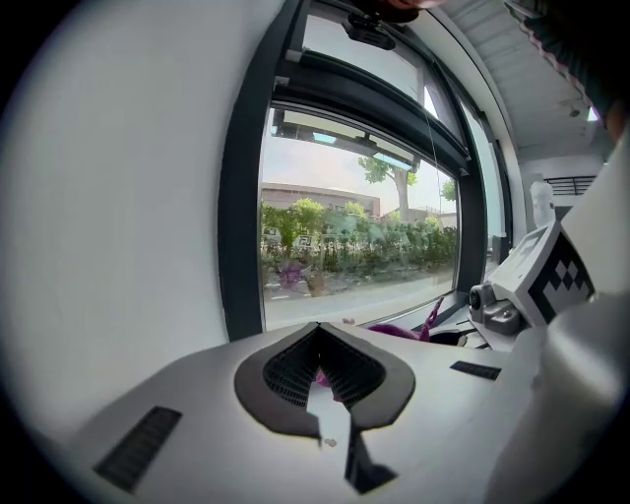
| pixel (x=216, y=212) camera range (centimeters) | 13.2 |
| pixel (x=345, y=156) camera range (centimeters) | 34.0 |
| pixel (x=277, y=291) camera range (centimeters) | 31.7 |
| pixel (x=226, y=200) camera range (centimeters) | 13.9 |
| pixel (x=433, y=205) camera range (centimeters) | 48.5 |
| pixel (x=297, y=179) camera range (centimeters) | 30.9 |
